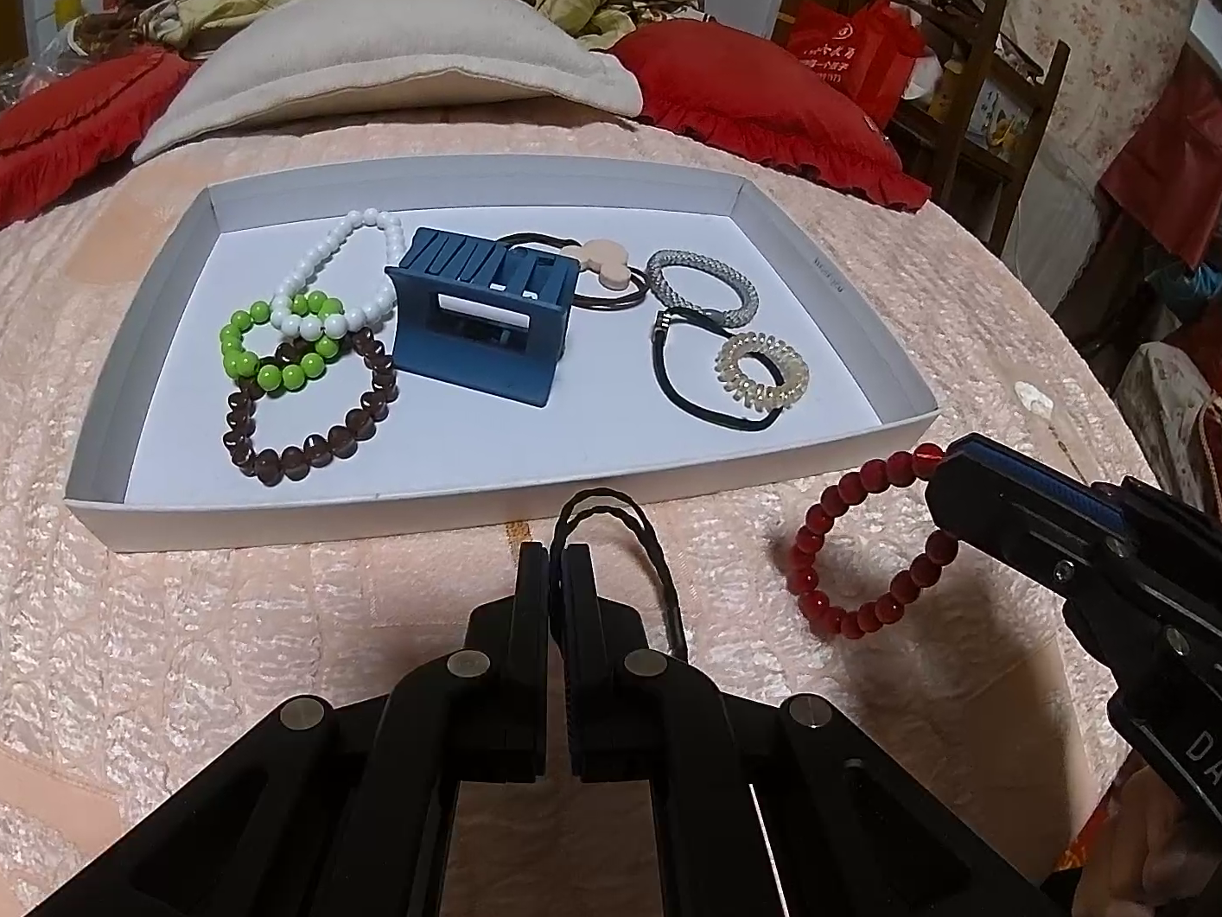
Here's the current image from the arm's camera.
the cream pillow at (394, 42) is the destination; in depth from the camera, the white tray at (452, 456) goes farther
Seen from the camera, the offset of the white tray at (452, 456) from the blue rack at (476, 347) is 0.7 centimetres left, 4.0 centimetres down and 1.1 centimetres back.
the on-screen vertical direction for getting the cream pillow at (394, 42) to the white tray at (452, 456) is down
To be horizontally centred in the photo, the cream pillow at (394, 42) would need to move right.
